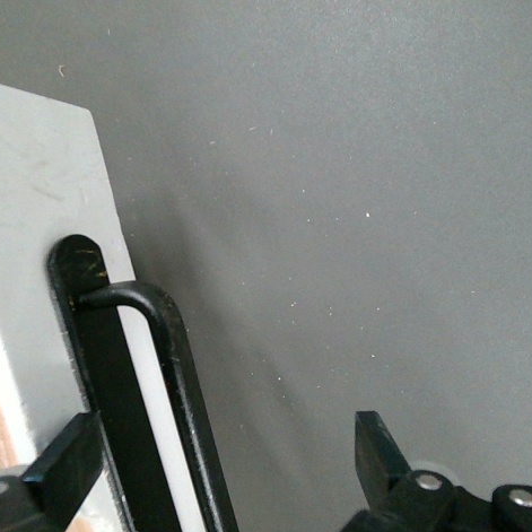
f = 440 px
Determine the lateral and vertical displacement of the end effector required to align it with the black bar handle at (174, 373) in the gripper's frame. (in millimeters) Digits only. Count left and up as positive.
[+19, +27]
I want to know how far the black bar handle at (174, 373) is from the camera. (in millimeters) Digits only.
159
